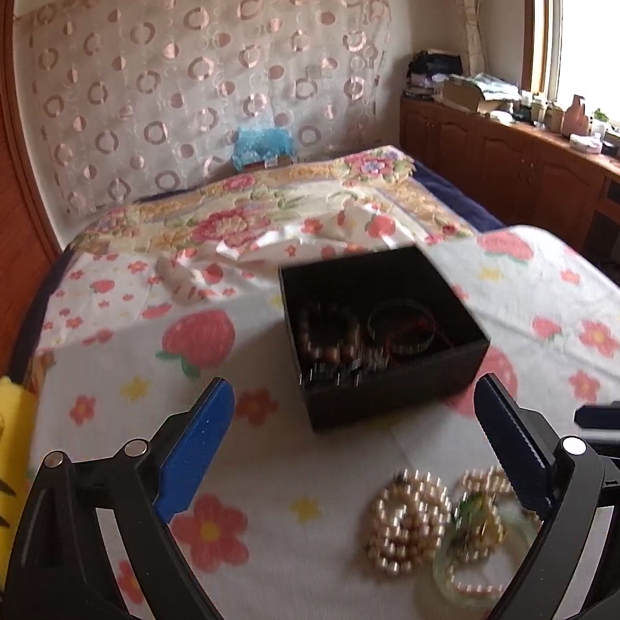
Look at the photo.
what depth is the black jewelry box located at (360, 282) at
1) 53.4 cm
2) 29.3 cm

2

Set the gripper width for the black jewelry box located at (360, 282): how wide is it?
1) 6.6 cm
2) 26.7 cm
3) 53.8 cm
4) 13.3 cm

4

